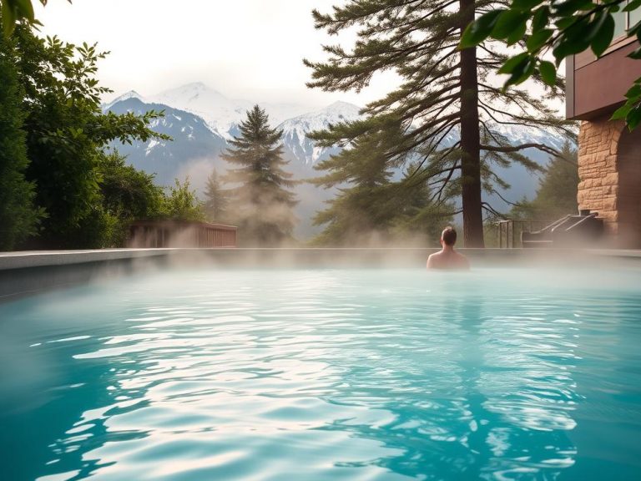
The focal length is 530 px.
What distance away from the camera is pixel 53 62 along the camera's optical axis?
876 cm

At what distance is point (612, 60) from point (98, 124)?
32.7ft

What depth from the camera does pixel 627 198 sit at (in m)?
11.3

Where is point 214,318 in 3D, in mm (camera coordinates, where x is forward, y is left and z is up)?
(4952, 983, -726)

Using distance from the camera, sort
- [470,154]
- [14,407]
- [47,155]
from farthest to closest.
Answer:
[470,154], [47,155], [14,407]

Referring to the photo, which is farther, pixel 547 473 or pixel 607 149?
pixel 607 149

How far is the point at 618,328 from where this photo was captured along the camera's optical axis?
426cm

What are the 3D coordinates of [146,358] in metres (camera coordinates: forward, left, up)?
(3.40, 1.10, -0.75)

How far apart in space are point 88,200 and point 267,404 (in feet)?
22.8

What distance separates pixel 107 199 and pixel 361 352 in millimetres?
11455

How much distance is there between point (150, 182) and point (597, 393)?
13087 mm

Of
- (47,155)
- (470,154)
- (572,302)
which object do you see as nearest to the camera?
(572,302)

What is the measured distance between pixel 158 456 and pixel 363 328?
2.67m

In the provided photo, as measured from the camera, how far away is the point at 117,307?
5668mm

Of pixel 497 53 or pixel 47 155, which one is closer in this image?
pixel 47 155

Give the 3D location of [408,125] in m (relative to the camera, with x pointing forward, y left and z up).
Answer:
(17.45, -2.96, 3.84)

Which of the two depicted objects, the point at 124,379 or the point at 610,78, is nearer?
the point at 124,379

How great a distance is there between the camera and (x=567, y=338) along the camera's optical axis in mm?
3900

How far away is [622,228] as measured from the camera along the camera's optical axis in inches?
443

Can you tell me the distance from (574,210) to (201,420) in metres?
38.2

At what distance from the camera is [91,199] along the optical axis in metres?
8.45

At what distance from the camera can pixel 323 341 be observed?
153 inches

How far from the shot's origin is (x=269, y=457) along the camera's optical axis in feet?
6.29
